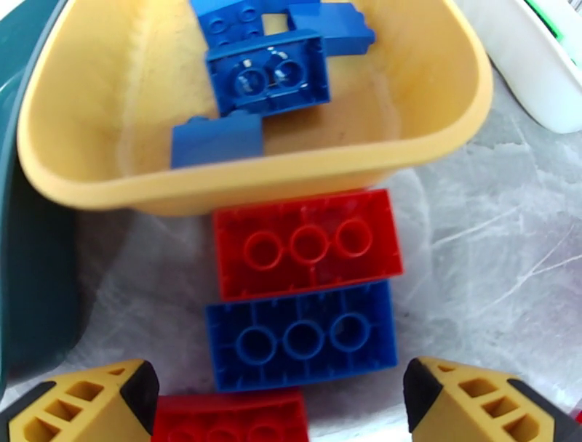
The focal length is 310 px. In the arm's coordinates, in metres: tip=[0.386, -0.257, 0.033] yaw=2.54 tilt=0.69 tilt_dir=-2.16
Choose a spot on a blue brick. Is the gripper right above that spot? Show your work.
Blue brick: at (302, 336)
Spot straight below the gripper: (289, 372)
Gap right in the image ≈ 0.005 m
Gap up in the image ≈ 0.013 m
Image right, in the arm's axes = (cos(yaw), sin(yaw)) = (cos(2.54), sin(2.54)) = (-0.824, 0.566)
Image up, in the arm's axes = (-sin(yaw), cos(yaw)) = (-0.566, -0.824)
Move = gap right × image right + gap up × image up = 0.005 × (-0.824, 0.566) + 0.013 × (-0.566, -0.824) = (-0.011, -0.008) m
Goal = tip + move = (0.386, -0.257) + (-0.011, -0.008) = (0.375, -0.265) m
Distance to move = √((-0.011)² + (-0.008)²) = 0.014 m
Lined up (within 0.02 m)? 0.014 < 0.02, so yes
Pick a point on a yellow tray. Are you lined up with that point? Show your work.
Yellow tray: at (254, 185)
Spot straight below the gripper: (289, 372)
Gap right in the image ≈ -0.008 m
Gap up in the image ≈ 0.050 m
Image right, in the arm's axes = (cos(yaw), sin(yaw)) = (cos(2.54), sin(2.54)) = (-0.824, 0.566)
Image up, in the arm's axes = (-sin(yaw), cos(yaw)) = (-0.566, -0.824)
Move = gap right × image right + gap up × image up = -0.008 × (-0.824, 0.566) + 0.050 × (-0.566, -0.824) = (-0.022, -0.046) m
Goal = tip + move = (0.386, -0.257) + (-0.022, -0.046) = (0.364, -0.303) m
Distance to move = √((-0.022)² + (-0.046)²) = 0.051 m
Lined up (within 0.02 m)? 0.051 ≥ 0.02, so no
